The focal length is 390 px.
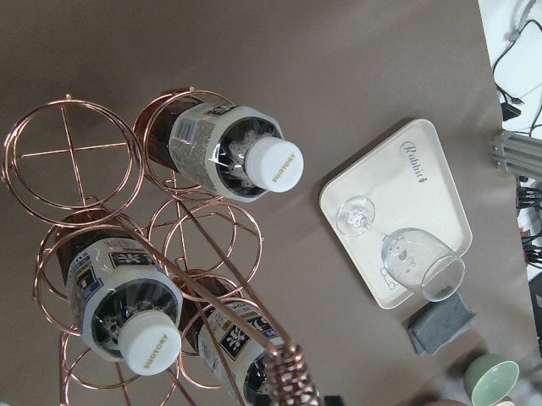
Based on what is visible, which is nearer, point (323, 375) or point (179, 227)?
point (179, 227)

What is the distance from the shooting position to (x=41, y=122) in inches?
17.41

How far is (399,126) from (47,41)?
0.47m

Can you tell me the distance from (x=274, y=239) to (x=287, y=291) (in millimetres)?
98

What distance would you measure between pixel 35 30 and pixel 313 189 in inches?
15.39

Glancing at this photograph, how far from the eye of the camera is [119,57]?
445 millimetres

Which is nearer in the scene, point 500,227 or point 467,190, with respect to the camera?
point 467,190

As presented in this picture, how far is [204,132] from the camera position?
0.30 metres

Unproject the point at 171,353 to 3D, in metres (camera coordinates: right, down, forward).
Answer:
(-0.068, 0.101, 0.269)

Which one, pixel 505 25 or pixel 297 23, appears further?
pixel 505 25

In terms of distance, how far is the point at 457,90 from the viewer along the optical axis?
1.976ft

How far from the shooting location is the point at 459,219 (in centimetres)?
69.8

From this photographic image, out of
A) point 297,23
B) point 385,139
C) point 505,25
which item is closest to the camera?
point 297,23

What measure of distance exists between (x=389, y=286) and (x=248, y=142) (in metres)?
0.51

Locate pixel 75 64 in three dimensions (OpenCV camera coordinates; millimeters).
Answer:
(-216, -156, 434)

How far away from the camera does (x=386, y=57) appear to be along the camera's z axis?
0.55 meters

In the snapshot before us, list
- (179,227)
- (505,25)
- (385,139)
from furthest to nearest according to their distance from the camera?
(505,25) > (385,139) > (179,227)

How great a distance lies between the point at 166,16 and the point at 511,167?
0.60 meters

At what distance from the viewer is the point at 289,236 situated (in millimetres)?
599

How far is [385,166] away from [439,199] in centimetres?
13.3

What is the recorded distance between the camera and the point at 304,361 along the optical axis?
283mm

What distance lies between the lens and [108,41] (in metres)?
0.44

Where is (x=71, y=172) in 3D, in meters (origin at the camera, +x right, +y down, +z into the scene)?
(-0.239, -0.039, 0.471)
